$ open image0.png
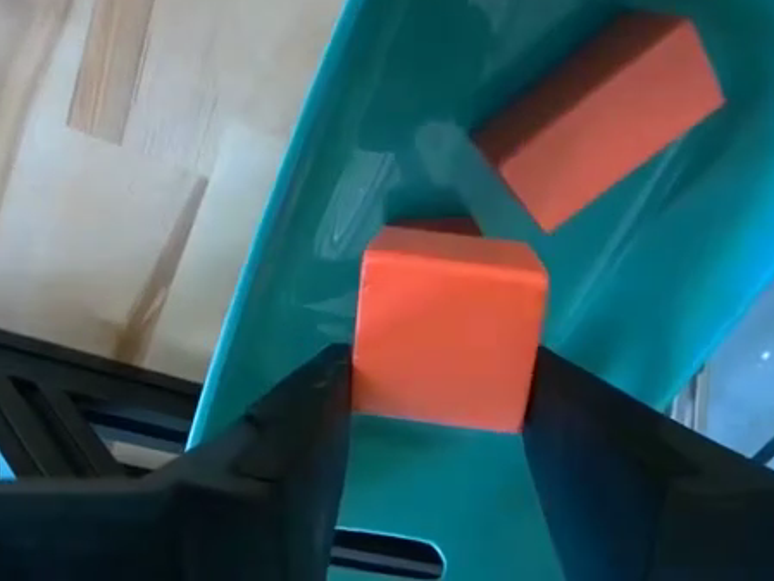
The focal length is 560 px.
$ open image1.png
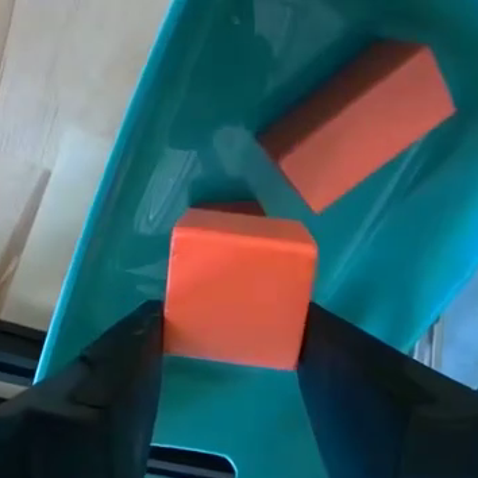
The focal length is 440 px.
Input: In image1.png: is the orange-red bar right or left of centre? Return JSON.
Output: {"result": "right"}
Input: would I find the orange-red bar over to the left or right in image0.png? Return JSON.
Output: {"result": "right"}
